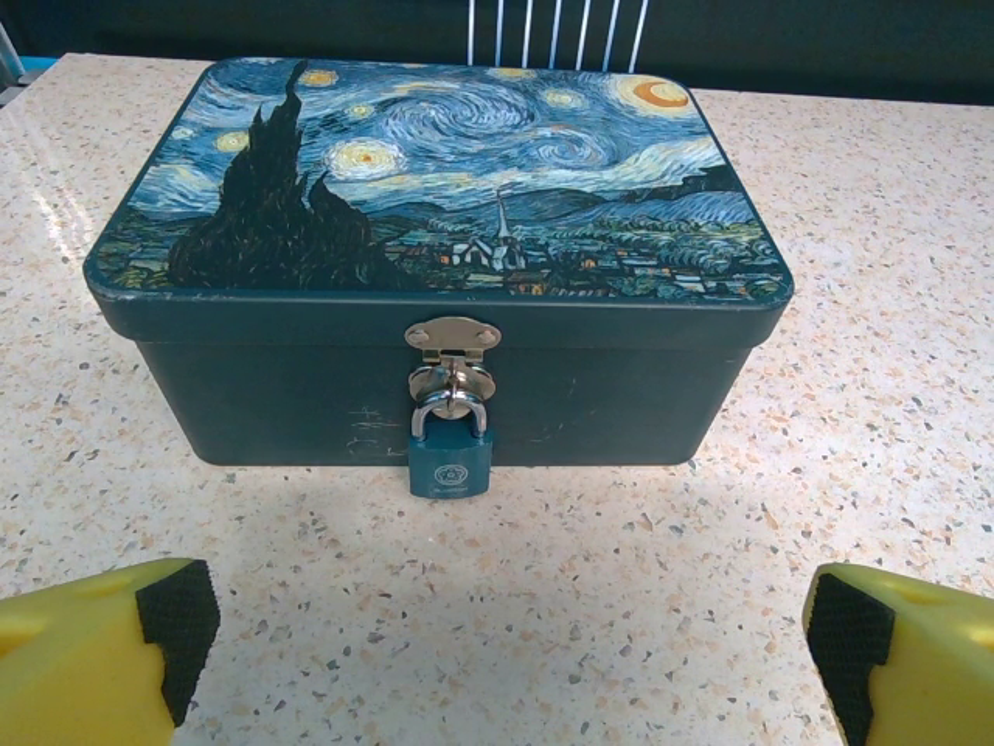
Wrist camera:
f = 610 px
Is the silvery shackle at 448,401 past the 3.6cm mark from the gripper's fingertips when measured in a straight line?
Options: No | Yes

Yes

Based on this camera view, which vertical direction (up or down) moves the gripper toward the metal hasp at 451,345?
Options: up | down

up

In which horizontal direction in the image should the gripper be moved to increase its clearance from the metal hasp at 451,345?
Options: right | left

right

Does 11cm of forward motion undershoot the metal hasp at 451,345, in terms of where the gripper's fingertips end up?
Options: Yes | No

No

